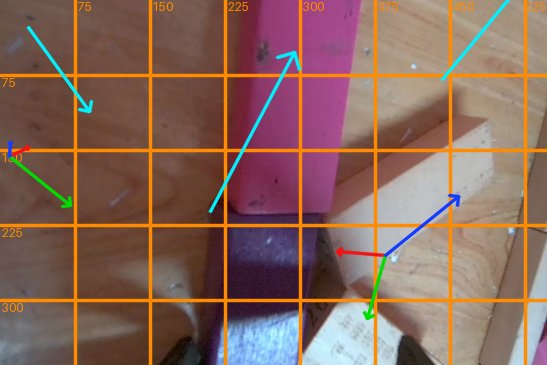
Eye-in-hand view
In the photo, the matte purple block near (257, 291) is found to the left of the gripper.
